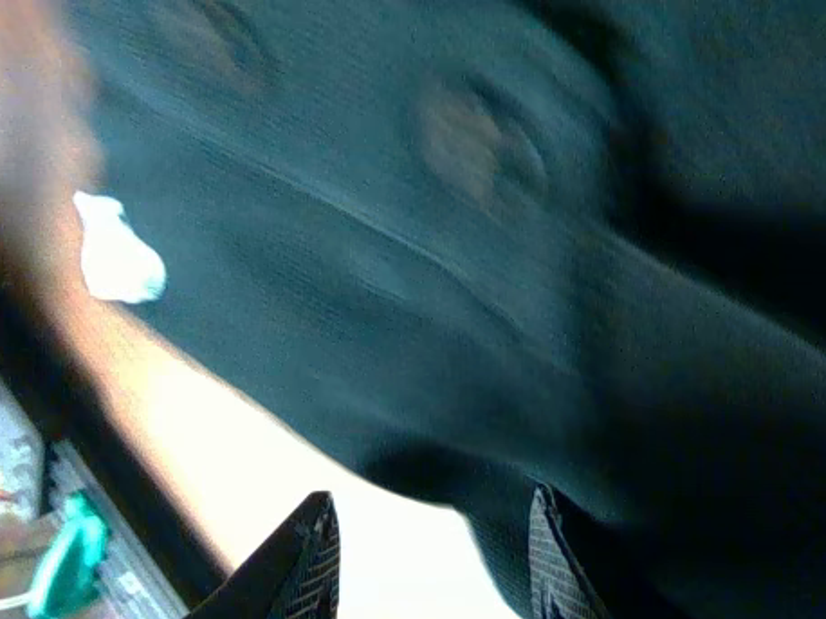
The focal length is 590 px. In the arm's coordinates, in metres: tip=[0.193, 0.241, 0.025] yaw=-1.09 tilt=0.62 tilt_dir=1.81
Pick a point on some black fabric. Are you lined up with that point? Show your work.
Black fabric: at (583, 244)
Where the gripper would land, going straight down: (535, 442)
Error right in the image ≈ 0.008 m
Error up in the image ≈ 0.043 m
Image right, in the arm's axes = (cos(yaw), sin(yaw)) = (cos(-1.09), sin(-1.09)) = (0.462, -0.887)
Image up, in the arm's axes = (-sin(yaw), cos(yaw)) = (0.887, 0.462)
Move = error right × image right + error up × image up = 0.008 × (0.462, -0.887) + 0.043 × (0.887, 0.462) = (0.042, 0.013) m
Goal = tip + move = (0.193, 0.241) + (0.042, 0.013) = (0.235, 0.254) m
Distance to move = √(0.042² + 0.013²) = 0.044 m
Lined up (within 0.02 m)? 0.044 ≥ 0.02, so no
